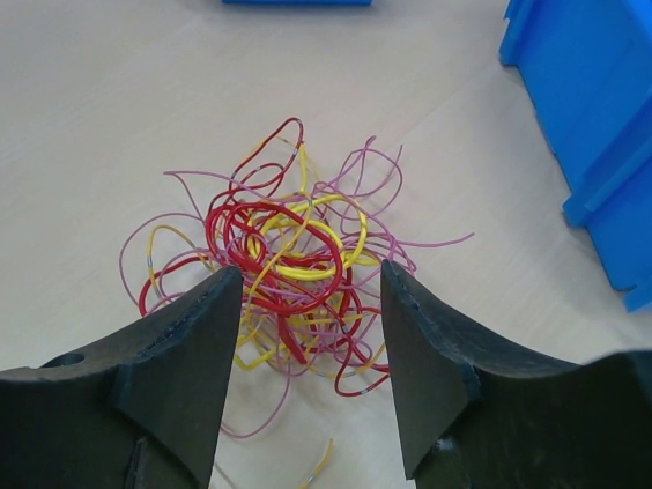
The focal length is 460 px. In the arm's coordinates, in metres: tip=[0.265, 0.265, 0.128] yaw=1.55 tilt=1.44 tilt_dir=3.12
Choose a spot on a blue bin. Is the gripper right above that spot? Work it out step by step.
Blue bin: pixel (601, 108)
Where the gripper would land: (319, 359)
Gap right in the picture ≈ 0.152 m
Gap up in the picture ≈ 0.111 m
Picture right, in the arm's axes = (cos(yaw), sin(yaw)) = (cos(1.55), sin(1.55)) = (0.021, 1.000)
Picture up, in the arm's axes = (-sin(yaw), cos(yaw)) = (-1.000, 0.021)
Move = gap right × picture right + gap up × picture up = 0.152 × (0.021, 1.000) + 0.111 × (-1.000, 0.021) = (-0.108, 0.154) m
Goal = tip + move = (0.265, 0.265) + (-0.108, 0.154) = (0.157, 0.419) m
Distance to move = √((-0.108)² + 0.154²) = 0.188 m
Lined up (within 0.02 m)? 0.188 ≥ 0.02, so no
